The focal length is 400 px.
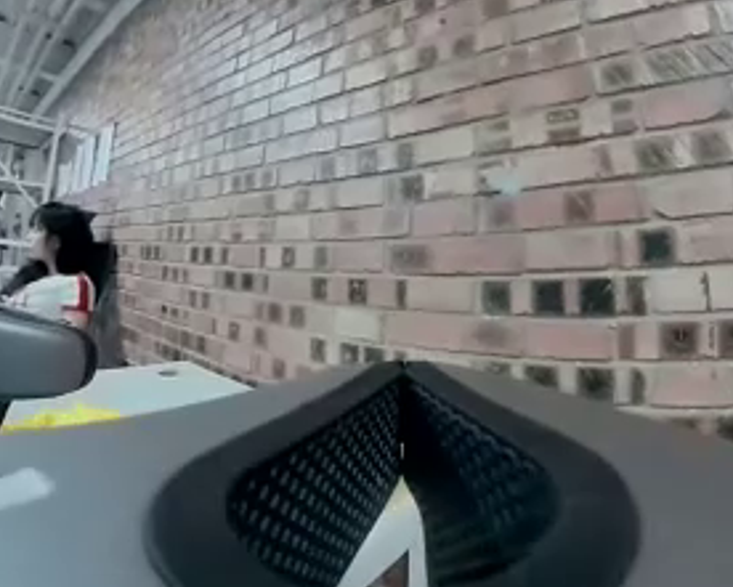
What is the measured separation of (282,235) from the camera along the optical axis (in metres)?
0.84

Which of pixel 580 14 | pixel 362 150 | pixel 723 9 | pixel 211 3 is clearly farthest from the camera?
pixel 211 3

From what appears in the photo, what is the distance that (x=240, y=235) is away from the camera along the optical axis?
3.075ft

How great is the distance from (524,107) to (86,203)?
2.10m

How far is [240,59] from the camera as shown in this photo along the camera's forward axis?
95.2 cm

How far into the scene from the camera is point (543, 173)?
0.50 metres

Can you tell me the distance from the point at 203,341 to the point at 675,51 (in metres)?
1.16

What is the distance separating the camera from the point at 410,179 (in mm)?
636

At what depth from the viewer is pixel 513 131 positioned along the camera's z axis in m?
0.52

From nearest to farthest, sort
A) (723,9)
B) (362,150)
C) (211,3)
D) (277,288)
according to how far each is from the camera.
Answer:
1. (723,9)
2. (362,150)
3. (277,288)
4. (211,3)

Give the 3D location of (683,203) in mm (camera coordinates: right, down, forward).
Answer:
(383, -86, 393)

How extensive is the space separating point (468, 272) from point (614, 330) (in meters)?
0.22

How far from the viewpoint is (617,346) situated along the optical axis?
0.46 meters

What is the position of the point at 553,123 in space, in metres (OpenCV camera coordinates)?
(0.261, -0.225, 0.480)

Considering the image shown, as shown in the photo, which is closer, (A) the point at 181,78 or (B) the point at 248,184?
(B) the point at 248,184

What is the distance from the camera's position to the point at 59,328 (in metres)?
0.13

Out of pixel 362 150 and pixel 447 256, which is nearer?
pixel 447 256

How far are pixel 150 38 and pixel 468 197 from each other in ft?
5.54

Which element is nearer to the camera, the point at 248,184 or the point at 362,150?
the point at 362,150

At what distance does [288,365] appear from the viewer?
0.84 metres

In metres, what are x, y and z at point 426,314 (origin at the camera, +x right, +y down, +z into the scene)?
(0.092, 0.035, 0.635)

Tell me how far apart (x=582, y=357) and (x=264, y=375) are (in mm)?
643

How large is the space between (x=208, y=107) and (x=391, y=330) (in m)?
0.86
